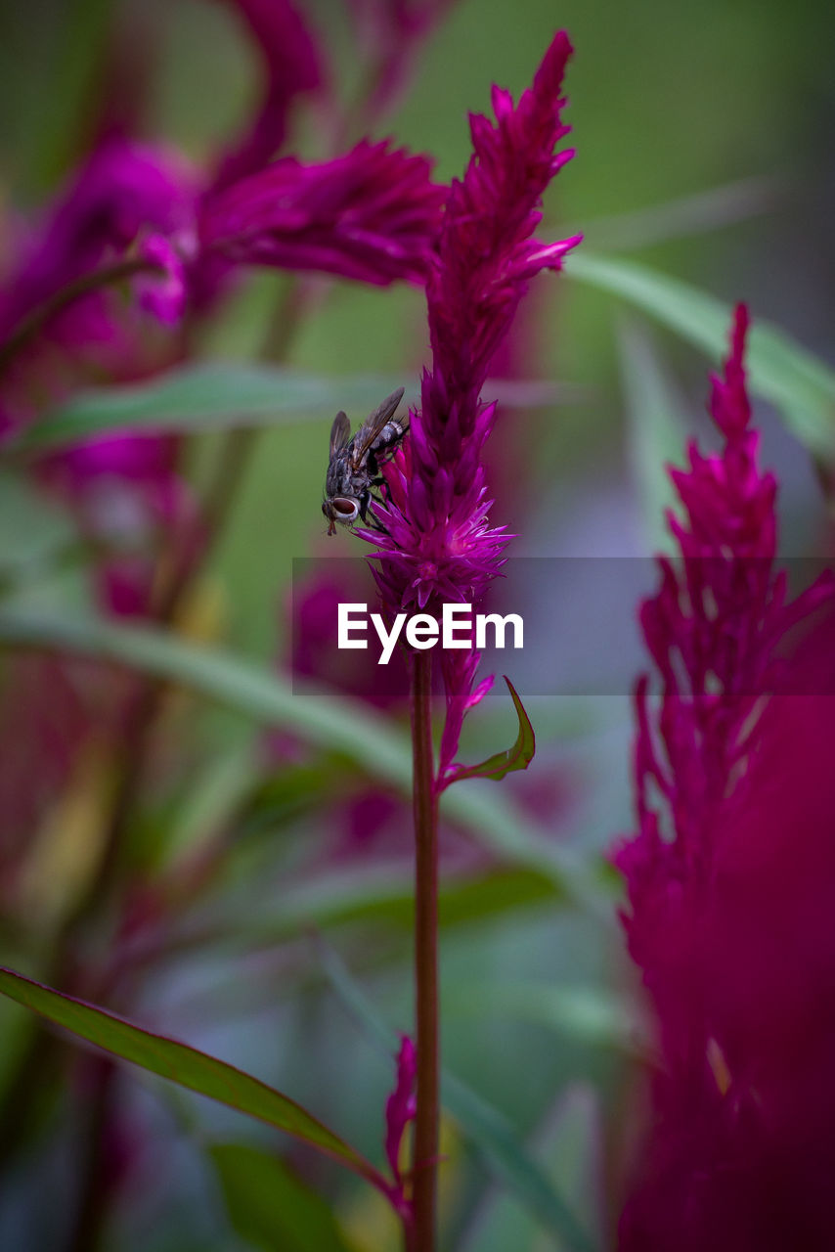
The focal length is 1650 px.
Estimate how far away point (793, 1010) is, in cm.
8.8
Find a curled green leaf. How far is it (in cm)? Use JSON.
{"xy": [507, 755], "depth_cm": 9.7}
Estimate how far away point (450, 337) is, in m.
0.090
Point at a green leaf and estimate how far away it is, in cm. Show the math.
Location: (227, 401)
Edge pixels: (7, 446), (572, 391)
Apparent size = sqrt((572 - 7)^2 + (446 - 391)^2) = 568 px
True size ≈ 5.1 cm
Distance from the camera = focal length * true size / apparent size = 1650 * 5.1 / 568 = 14.8 cm
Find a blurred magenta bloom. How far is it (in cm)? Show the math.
Location: (330, 215)
Edge pixels: (200, 223), (438, 210)
Apparent size = sqrt((438 - 200)^2 + (223 - 210)^2) = 238 px
True size ≈ 1.7 cm
Distance from the camera = focal length * true size / apparent size = 1650 * 1.7 / 238 = 11.8 cm
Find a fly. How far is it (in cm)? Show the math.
Location: (360, 462)
Edge pixels: (329, 533), (398, 387)
Apparent size = sqrt((398 - 329)^2 + (533 - 387)^2) = 161 px
True size ≈ 1.0 cm
Distance from the camera = focal length * true size / apparent size = 1650 * 1.0 / 161 = 10.2 cm
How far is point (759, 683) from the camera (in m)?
0.102
